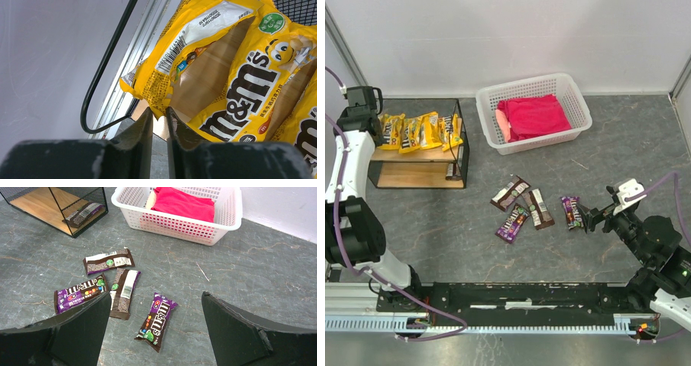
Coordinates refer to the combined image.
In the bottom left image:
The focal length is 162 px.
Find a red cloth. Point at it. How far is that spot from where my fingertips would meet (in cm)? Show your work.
Where the fingertips would meet: at (156, 295), depth ≈ 15.0 cm
Red cloth: at (185, 203), depth ≈ 51.6 cm
Forward = object depth - fingertip depth = 51.6 - 15.0 = 36.6 cm
Right of the fingertips ≈ 9.0 cm
Down from the fingertips ≈ -25.2 cm
Distance = √(forward² + right² + down²) = √(36.6² + 9.0² + (-25.2)²) = 45.3 cm
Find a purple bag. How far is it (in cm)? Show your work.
Pixel: (157, 320)
Edges: (148, 341), (167, 298)
Apparent span = √((167 - 148)² + (341 - 298)²) = 47 px
Actual span ≈ 9.8 cm
Depth = focal length × actual span / apparent span = 162 × 9.8 / 47 = 33.8 cm
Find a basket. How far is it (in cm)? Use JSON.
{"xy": [224, 220], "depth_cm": 48.8}
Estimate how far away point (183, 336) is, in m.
0.343
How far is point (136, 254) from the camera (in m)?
0.462
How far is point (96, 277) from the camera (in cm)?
41.2
